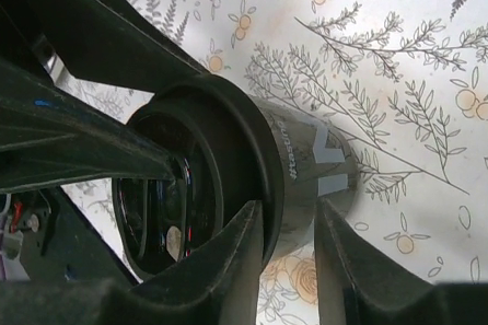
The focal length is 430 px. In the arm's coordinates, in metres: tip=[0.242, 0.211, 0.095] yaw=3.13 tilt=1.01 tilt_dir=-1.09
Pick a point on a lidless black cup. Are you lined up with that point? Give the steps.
Lidless black cup: at (250, 148)
Going straight down, the gripper lands at: (288, 208)
Error right in the image ≈ -0.012 m
Error up in the image ≈ 0.021 m
Image right, in the arm's axes = (cos(yaw), sin(yaw)) = (cos(3.13), sin(3.13)) = (-1.000, 0.012)
Image up, in the arm's axes = (-sin(yaw), cos(yaw)) = (-0.012, -1.000)
Move = error right × image right + error up × image up = -0.012 × (-1.000, 0.012) + 0.021 × (-0.012, -1.000) = (0.012, -0.021) m
New position = tip + move = (0.242, 0.211) + (0.012, -0.021) = (0.254, 0.190) m
Distance to move = √(0.012² + (-0.021)²) = 0.024 m
Lined up (within 0.02 m)? 0.024 ≥ 0.02, so no
